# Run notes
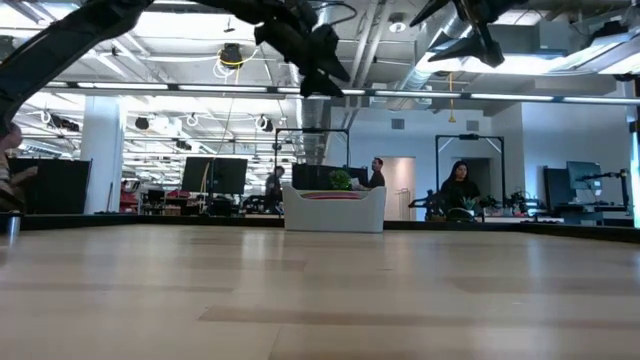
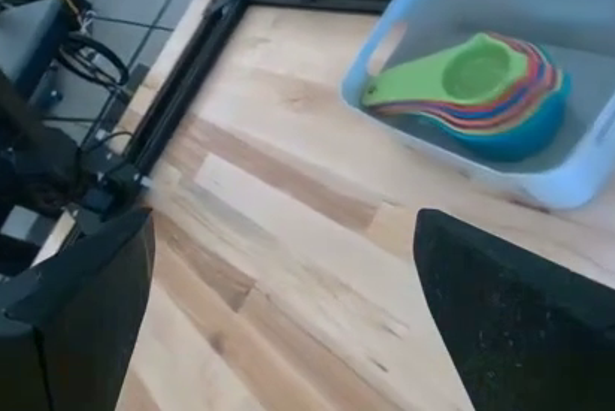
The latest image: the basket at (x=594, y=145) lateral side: right
